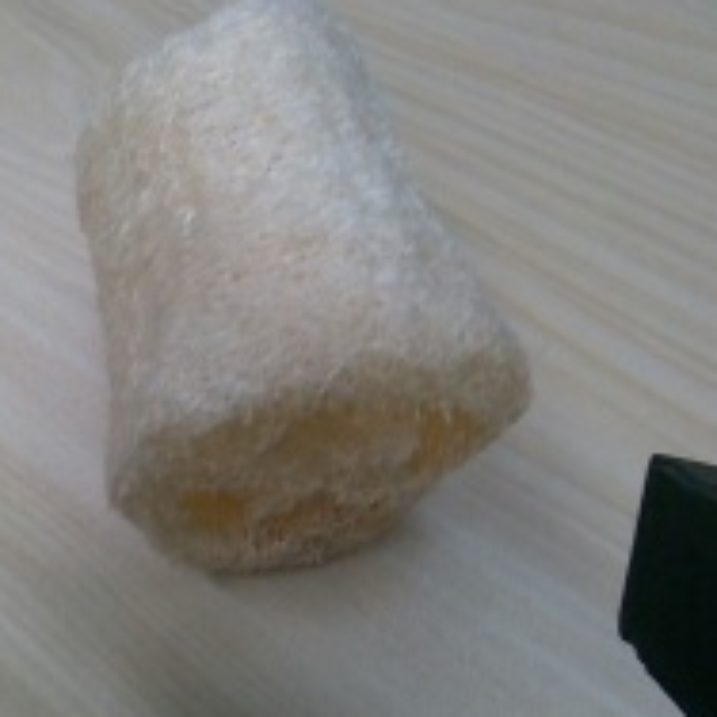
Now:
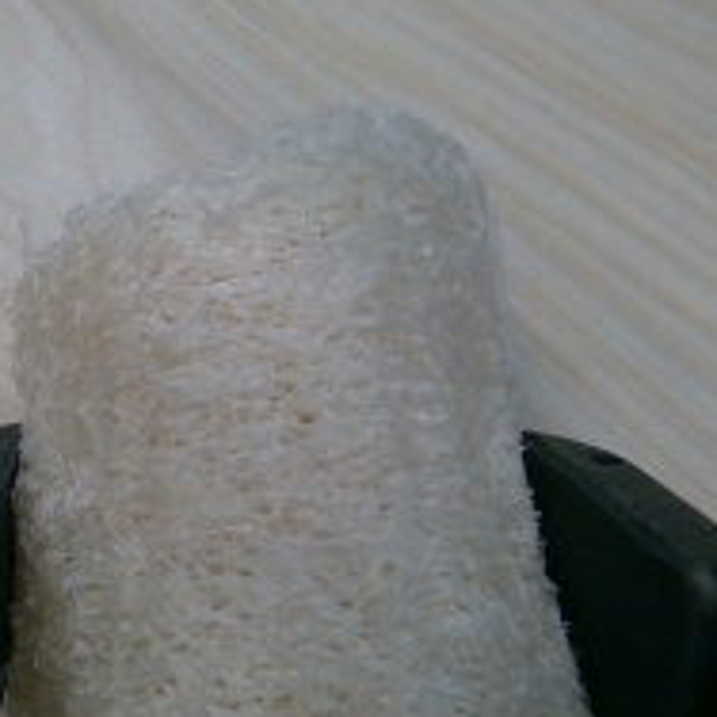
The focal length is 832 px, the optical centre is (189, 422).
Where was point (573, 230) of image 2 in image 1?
[453, 139]
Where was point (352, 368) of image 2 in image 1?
[289, 103]
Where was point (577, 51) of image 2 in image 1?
[439, 32]
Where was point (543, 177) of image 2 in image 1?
[426, 109]
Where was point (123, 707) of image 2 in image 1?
[182, 277]
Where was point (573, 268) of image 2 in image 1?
[456, 162]
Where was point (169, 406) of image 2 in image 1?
[187, 137]
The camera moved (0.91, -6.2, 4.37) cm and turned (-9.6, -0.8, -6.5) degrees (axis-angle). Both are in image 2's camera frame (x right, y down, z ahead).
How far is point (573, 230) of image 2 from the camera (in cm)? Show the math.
Match in image 1: (453, 139)
Lens distortion: small
Corrected for the turn = (453, 139) rotated by (9.6, 0.8, 6.5) degrees = (527, 7)
Parallax in y = 7 - 230 = -223 px
Pixels from centre = 7 - 422 = -415 px
Depth = (focal length · move down - pixels from centre · move ahead) / parallax = (832 · (-6.2) - (-415) · 4.37) / (-223) = (-5158.4 - (-1813.55)) / (-223) = -3344.85 / (-223) = 15.0 cm
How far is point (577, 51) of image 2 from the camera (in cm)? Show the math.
Match in image 1: (439, 32)
Lens distortion: small
Corrected for the turn = (439, 32) rotated by (9.6, 0.8, 6.5) degrees = (532, -120)
Parallax in y = -120 - 51 = -171 px
Pixels from centre = -120 - 422 = -542 px
Depth = (focal length · move down - pixels from centre · move ahead) / parallax = (832 · (-6.2) - (-542) · 4.37) / (-171) = (-5158.4 - (-2368.54)) / (-171) = -2789.86 / (-171) = 16.3 cm
